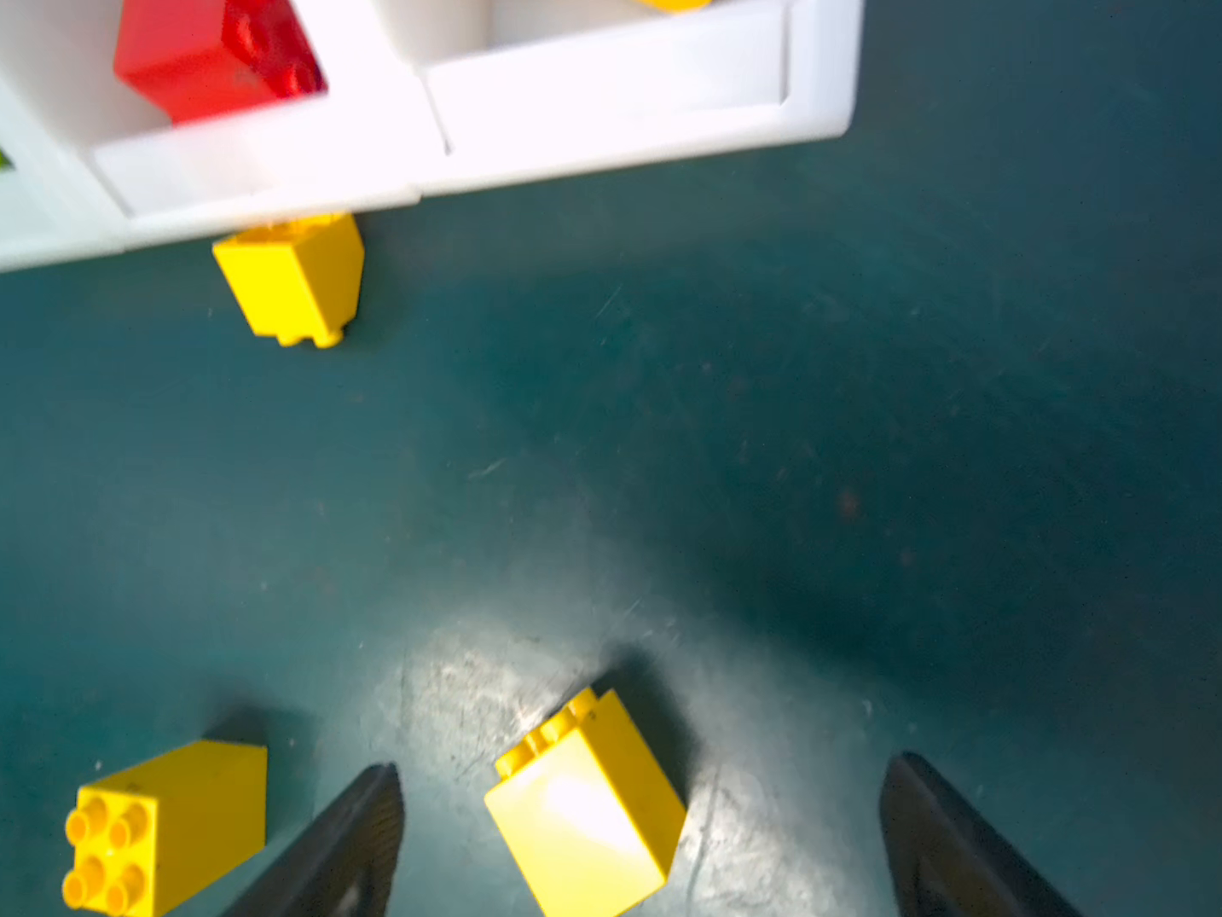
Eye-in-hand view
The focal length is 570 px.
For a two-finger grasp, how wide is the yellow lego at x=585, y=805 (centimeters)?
About 4.3 cm

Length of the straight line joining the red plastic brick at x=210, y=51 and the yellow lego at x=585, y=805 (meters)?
About 0.214 m

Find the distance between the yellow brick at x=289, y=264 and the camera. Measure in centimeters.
About 18.0 cm

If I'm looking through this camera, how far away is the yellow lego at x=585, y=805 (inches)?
About 5.6 in

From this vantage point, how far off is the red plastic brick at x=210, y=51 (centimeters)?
About 15.8 cm

